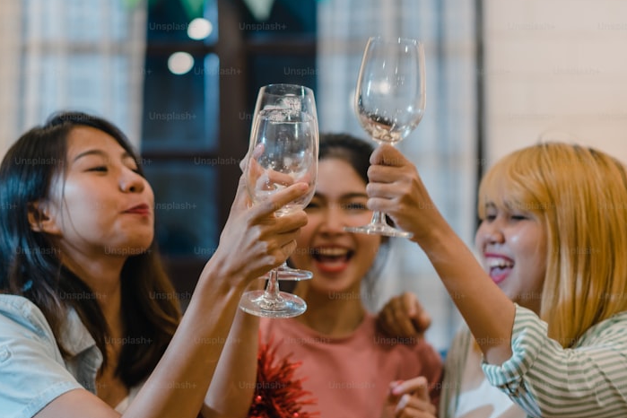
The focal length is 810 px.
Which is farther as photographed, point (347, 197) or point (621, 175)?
point (347, 197)

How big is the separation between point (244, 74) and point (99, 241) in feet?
6.18

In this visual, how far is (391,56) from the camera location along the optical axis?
113 centimetres

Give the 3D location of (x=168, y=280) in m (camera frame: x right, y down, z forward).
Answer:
(-0.28, 0.14, 1.55)

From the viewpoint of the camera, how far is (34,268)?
1.35m

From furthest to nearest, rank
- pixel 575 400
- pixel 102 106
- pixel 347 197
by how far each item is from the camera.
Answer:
pixel 102 106 > pixel 347 197 > pixel 575 400

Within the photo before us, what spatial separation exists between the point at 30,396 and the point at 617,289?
915 millimetres

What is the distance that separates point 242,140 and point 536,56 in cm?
118

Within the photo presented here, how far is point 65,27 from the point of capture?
2.97 meters

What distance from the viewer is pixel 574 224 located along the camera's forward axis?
4.42ft

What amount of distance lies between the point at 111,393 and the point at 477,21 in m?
2.23

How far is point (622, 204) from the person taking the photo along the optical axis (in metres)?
1.36

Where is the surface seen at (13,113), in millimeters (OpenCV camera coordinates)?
(-1077, -343, 2918)

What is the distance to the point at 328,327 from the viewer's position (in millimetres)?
1686

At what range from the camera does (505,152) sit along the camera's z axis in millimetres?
3060

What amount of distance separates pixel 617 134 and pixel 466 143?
1.99 feet

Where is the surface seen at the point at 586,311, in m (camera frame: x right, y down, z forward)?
(0.44, 0.17, 1.33)

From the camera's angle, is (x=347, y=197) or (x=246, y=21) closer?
(x=347, y=197)

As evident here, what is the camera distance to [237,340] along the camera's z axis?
4.18 feet

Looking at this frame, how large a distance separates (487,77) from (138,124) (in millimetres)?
1329

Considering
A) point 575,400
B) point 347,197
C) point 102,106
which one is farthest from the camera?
point 102,106

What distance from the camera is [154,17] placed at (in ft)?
10.7

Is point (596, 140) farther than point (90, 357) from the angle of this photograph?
Yes
